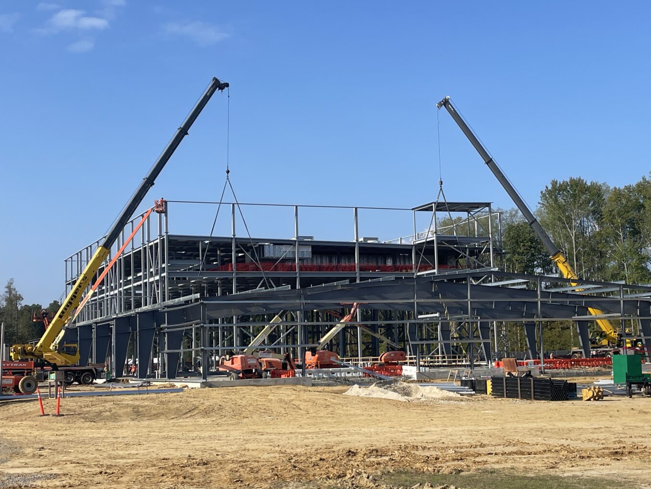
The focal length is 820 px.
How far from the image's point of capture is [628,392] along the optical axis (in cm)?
3540

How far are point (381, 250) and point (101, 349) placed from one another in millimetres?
24651

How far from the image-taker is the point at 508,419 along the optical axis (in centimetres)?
2619

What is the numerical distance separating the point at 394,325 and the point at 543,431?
50.2 metres

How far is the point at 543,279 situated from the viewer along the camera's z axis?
49.8 meters

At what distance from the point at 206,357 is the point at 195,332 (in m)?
15.8

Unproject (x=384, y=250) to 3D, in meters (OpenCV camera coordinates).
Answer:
(4.95, 0.50, 69.21)

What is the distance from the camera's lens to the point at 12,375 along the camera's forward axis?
44254 millimetres

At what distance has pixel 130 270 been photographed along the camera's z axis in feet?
217

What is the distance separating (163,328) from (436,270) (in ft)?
75.9

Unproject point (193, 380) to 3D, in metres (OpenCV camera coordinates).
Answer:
(-7.18, 7.39, 44.92)

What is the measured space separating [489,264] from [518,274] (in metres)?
20.5

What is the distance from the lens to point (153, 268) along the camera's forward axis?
197 ft

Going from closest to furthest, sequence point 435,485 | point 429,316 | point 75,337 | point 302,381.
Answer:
1. point 435,485
2. point 302,381
3. point 429,316
4. point 75,337

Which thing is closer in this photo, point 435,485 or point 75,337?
point 435,485

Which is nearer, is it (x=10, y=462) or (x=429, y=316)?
(x=10, y=462)

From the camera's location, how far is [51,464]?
672 inches

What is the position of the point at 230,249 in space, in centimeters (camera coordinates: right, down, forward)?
(-752, 39, 6546)

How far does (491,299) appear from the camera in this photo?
170ft

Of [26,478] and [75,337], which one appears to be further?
[75,337]

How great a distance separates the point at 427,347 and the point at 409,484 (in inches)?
2499

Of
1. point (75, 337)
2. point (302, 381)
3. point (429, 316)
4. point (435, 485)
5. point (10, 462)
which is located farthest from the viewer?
point (75, 337)

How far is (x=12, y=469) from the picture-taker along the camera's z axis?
641 inches
